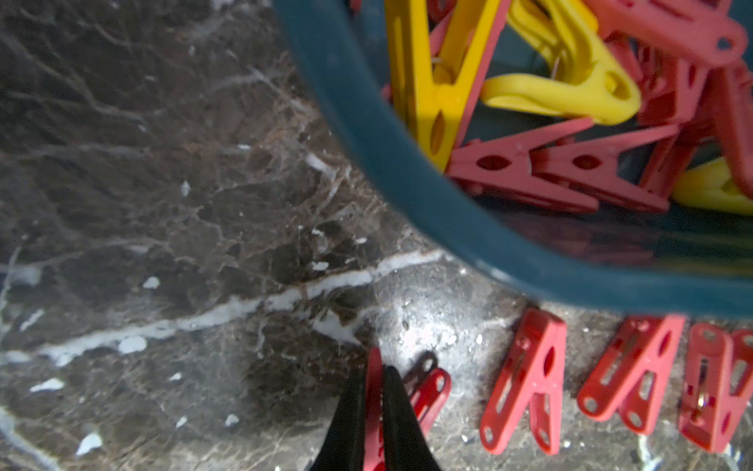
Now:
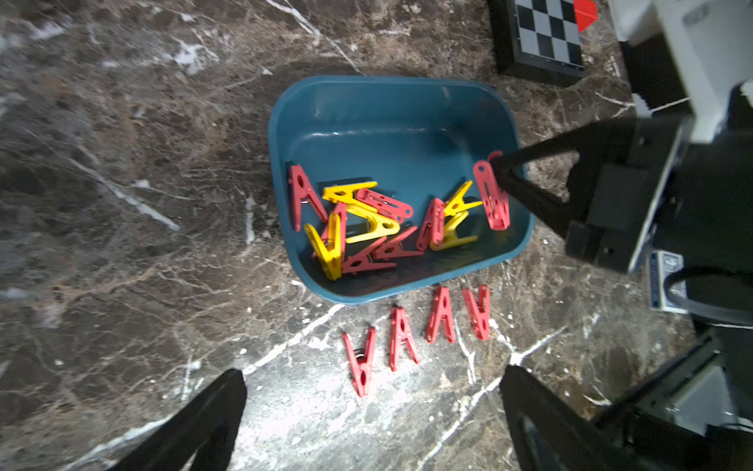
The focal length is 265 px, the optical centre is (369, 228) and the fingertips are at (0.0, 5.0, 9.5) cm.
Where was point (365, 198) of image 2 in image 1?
out of view
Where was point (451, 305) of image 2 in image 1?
[674, 355]
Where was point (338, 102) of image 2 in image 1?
out of view
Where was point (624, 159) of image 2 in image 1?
out of view
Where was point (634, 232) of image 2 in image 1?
out of view
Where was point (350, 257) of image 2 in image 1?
[476, 141]
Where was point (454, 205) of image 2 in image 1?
out of view
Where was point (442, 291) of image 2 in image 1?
[671, 317]
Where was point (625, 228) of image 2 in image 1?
out of view
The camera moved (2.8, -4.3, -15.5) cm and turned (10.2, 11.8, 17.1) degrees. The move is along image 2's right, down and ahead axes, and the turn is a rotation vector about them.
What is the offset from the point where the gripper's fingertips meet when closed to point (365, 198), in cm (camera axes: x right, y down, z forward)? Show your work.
Match in image 1: out of view, so can't triangulate
Depth by eye ≈ 25.8 cm
Right of the camera = (x - centre x) × depth / focal length = (365 - 369) × 25.8 / 265 = -0.4 cm
Down from the camera = (y - centre y) × depth / focal length = (198 - 228) × 25.8 / 265 = -2.9 cm
Offset = (right, down, depth) - fingertips = (-0.4, -2.9, 25.8) - (0.0, 5.0, 9.5) = (-0.4, -7.9, 16.3) cm
Is that point where the fingertips would close? no
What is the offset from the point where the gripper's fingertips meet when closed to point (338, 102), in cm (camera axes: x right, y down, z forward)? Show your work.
Match in image 1: out of view, so can't triangulate
Depth by eye ≈ 22.8 cm
Right of the camera ≈ -2.7 cm
Down from the camera ≈ -10.2 cm
Offset = (right, down, depth) - fingertips = (-2.7, -10.2, 22.8) - (0.0, 5.0, 9.5) = (-2.7, -15.2, 13.3) cm
Is that point where the fingertips would close? no
